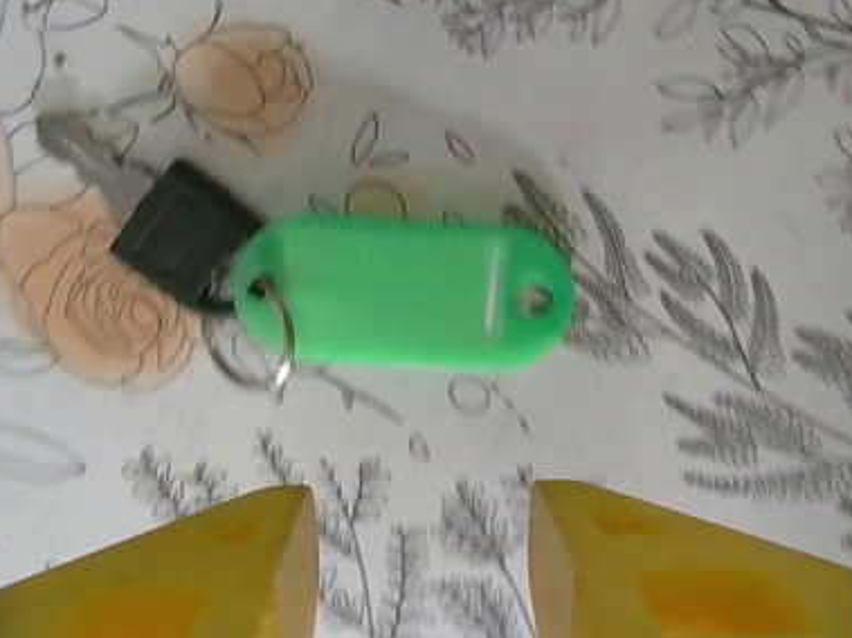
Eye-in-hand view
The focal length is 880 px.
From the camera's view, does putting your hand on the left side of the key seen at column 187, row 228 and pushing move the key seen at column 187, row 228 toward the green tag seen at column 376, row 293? yes
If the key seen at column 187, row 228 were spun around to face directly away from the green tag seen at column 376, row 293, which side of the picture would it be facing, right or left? left
